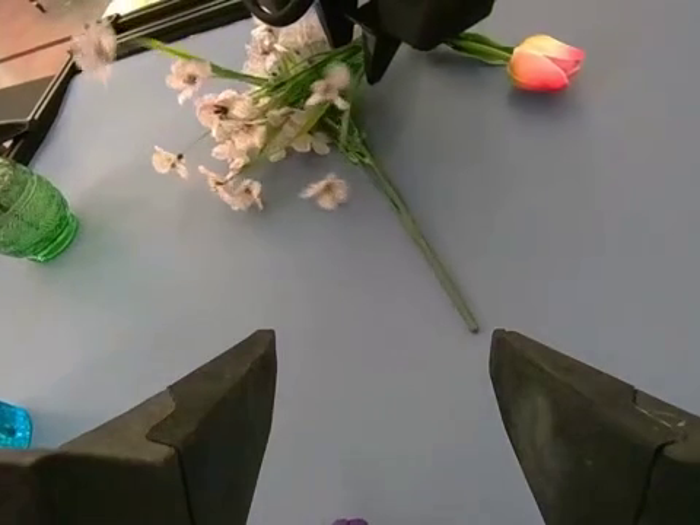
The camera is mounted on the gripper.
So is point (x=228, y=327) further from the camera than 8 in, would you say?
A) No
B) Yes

B

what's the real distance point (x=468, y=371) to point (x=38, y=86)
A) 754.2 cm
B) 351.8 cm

B

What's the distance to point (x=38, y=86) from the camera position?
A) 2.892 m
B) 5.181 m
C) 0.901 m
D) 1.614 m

A

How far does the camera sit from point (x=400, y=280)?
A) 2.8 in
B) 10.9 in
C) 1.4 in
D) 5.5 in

B

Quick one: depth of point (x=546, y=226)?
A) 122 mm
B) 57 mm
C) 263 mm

C

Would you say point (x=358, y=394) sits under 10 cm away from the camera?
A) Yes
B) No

B

